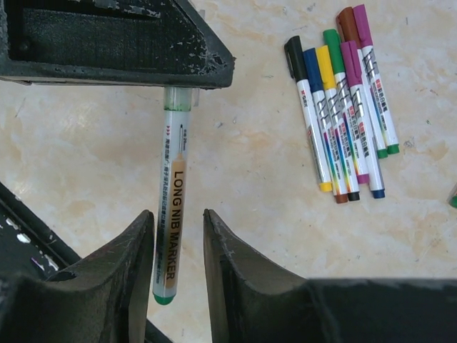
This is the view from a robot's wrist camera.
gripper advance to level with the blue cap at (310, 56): 6.8 inches.
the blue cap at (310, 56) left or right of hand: Right.
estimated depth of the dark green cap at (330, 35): 10.8 inches.
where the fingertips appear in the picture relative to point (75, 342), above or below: Above.
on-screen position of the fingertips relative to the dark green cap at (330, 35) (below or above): Below.
